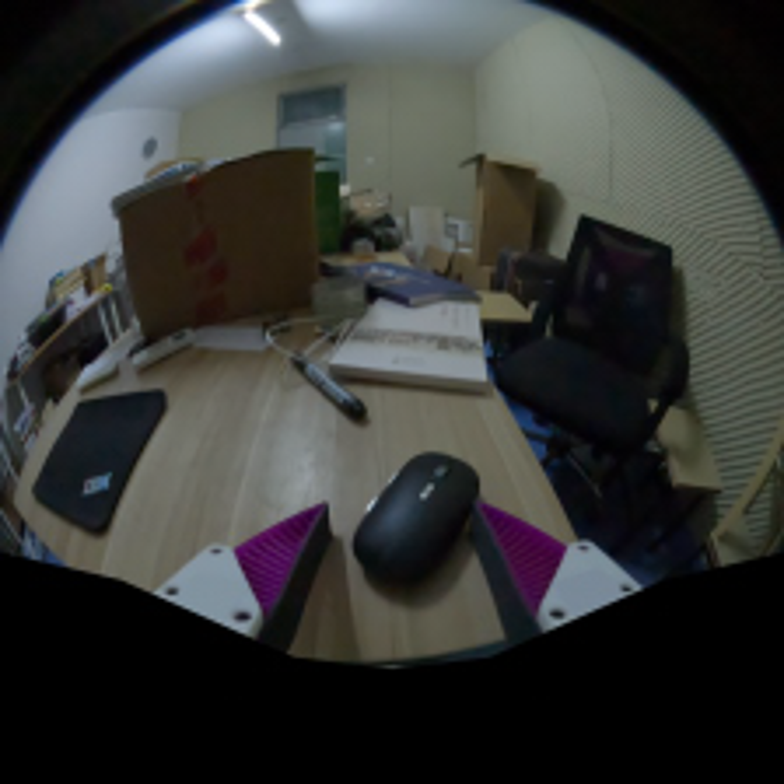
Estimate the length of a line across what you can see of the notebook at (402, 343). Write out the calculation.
True size ≈ 16.6 cm
Edge pixels: (349, 341), (481, 347)
Size in pixels = sqrt((481 - 349)^2 + (347 - 341)^2) = 132 px
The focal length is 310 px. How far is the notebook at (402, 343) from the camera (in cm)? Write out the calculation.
Distance = focal length * true size / size in pixels = 310 * 16.6 / 132 = 39.0 cm
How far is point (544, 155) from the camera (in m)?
1.46
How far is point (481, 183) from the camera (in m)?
1.63
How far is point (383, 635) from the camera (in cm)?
13.0
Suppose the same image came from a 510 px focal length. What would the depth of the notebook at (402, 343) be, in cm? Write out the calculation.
Distance = focal length * true size / size in pixels = 510 * 16.6 / 132 = 64.1 cm
